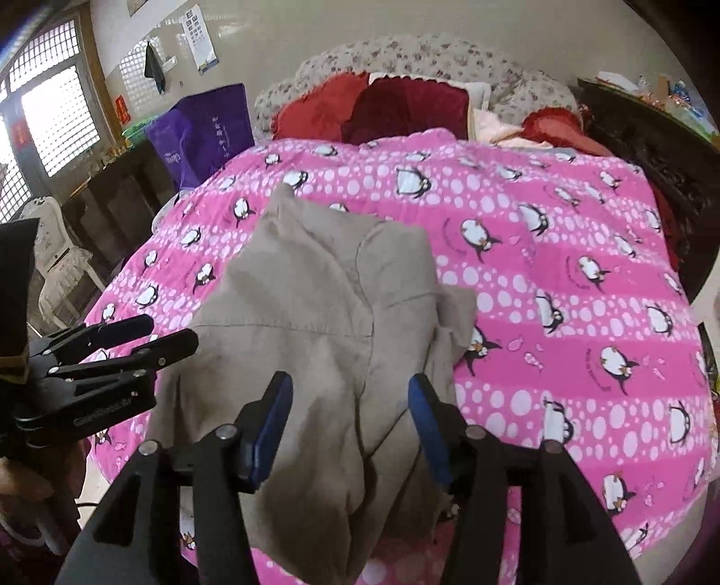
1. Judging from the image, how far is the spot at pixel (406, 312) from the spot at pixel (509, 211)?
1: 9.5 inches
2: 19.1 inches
1
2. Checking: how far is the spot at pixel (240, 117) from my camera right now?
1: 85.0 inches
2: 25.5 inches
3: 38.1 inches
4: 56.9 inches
2
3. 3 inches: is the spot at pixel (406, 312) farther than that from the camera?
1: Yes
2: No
1
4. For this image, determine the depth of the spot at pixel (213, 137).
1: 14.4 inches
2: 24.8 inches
2
